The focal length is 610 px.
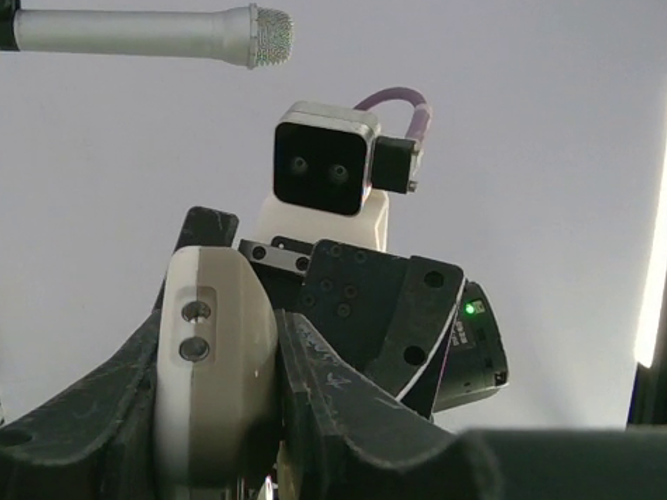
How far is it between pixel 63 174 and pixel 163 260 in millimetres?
171

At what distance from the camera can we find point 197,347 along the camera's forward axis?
0.333 ft

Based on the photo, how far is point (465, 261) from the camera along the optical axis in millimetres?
876

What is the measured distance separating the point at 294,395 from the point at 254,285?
0.03 m

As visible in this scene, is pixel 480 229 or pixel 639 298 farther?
pixel 639 298

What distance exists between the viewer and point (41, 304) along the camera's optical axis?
0.78 meters

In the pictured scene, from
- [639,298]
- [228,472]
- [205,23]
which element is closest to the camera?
[228,472]

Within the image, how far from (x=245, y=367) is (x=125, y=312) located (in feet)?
2.48

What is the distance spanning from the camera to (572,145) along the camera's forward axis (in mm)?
854

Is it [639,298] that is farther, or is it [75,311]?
[639,298]

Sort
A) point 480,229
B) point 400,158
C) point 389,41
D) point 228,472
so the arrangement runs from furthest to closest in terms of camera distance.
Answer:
point 480,229 → point 389,41 → point 400,158 → point 228,472

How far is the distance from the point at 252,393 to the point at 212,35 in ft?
1.35

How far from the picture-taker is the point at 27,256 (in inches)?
29.58

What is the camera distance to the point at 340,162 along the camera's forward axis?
0.26 metres

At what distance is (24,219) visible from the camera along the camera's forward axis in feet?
2.42

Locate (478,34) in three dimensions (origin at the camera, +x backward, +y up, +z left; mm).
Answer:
(-786, 270, -177)

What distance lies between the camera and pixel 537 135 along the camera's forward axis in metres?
0.84

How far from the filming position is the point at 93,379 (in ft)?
0.31

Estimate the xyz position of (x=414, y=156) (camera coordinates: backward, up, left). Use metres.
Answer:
(-0.266, 0.040, -0.034)

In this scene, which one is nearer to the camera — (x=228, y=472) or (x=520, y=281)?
(x=228, y=472)

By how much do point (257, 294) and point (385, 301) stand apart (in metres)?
0.13

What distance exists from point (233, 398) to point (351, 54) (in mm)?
718

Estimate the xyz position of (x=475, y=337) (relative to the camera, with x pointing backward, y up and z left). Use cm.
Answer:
(-30.9, -4.3, -6.8)
